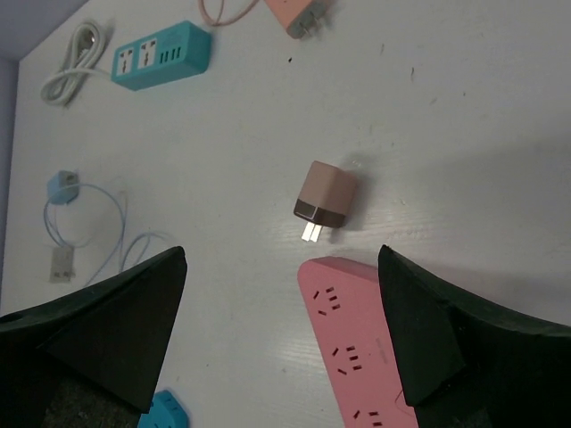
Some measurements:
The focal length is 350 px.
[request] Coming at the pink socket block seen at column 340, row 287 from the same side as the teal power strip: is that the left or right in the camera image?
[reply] Left
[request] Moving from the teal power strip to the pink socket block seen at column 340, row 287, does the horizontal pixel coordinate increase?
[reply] Yes
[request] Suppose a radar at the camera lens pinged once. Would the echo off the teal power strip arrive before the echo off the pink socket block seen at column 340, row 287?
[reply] No
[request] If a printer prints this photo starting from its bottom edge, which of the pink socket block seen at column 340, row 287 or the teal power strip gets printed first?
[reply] The pink socket block
